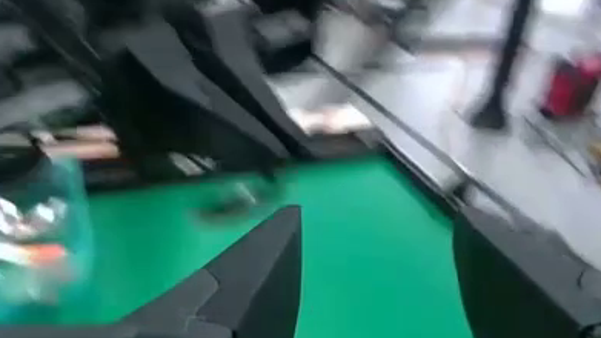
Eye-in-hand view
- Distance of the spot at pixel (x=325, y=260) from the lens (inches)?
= 24.1
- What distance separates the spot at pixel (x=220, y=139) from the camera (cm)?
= 21.3
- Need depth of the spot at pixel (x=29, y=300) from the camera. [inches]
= 19.4
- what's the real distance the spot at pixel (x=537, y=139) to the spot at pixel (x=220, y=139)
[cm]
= 338.6
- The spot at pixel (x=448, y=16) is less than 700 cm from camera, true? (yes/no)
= yes
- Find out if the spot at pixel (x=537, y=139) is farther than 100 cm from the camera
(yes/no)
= yes
